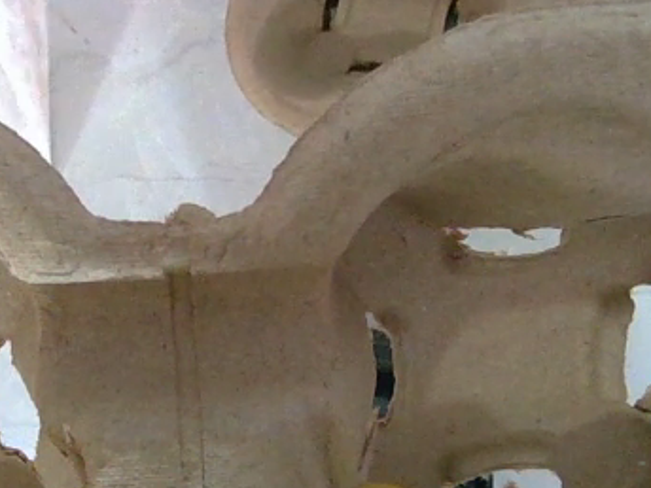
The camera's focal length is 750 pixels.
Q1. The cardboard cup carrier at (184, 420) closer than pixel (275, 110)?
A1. yes

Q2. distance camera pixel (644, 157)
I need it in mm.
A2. 88 mm

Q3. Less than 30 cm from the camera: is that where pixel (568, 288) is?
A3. yes

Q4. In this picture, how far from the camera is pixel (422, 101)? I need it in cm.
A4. 7.3 cm

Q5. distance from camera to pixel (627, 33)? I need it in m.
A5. 0.074 m

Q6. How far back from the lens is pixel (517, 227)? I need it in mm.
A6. 107 mm

